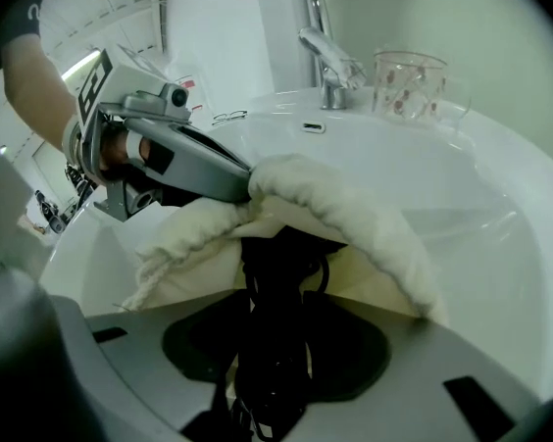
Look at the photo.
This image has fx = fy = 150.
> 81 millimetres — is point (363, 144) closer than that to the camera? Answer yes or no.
no
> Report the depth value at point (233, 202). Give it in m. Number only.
0.105
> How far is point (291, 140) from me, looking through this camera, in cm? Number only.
28.1
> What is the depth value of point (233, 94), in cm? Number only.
56.4
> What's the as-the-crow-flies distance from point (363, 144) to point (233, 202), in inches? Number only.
7.5
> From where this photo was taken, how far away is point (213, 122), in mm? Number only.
471
